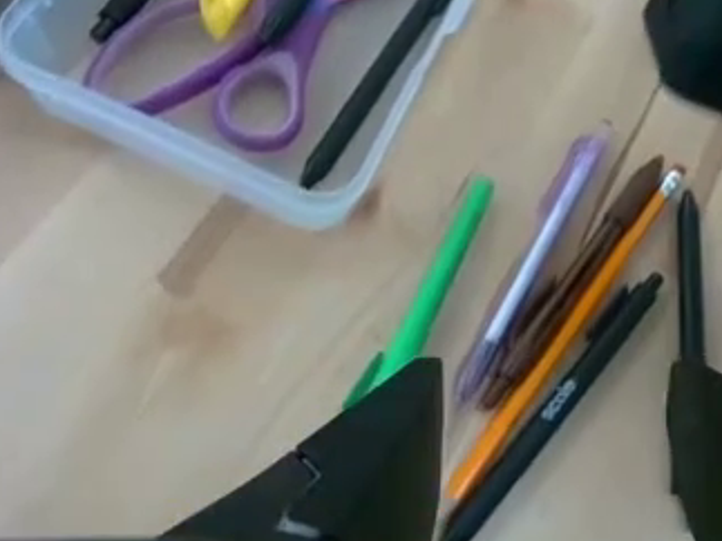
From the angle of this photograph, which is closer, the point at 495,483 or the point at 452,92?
the point at 495,483

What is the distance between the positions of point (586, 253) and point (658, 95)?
107 millimetres

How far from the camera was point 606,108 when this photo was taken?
0.34 m

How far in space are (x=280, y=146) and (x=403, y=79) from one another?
0.07 m

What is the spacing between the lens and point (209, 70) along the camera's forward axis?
0.31 metres

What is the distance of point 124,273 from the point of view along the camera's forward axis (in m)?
0.30

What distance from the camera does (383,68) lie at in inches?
12.86

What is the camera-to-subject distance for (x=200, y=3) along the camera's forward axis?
322 mm

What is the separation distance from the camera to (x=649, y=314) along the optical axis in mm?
307

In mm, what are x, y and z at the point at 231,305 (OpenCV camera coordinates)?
(-49, 13, 295)

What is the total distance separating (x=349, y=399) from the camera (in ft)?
0.93

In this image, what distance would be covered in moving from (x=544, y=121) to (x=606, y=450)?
6.09 inches

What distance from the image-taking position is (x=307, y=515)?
6.4cm

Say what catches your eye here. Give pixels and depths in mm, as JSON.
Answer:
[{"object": "black pen", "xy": [553, 423], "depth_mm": 279}, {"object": "green marker", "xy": [434, 287], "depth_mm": 295}, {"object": "orange pencil", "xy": [555, 356], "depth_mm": 289}, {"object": "purple pen", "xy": [530, 273], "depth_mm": 304}, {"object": "box", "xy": [220, 171], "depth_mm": 285}]

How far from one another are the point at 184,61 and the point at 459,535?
8.83 inches

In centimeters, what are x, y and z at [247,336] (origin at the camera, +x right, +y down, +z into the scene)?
(-4.2, 2.5, 29.2)
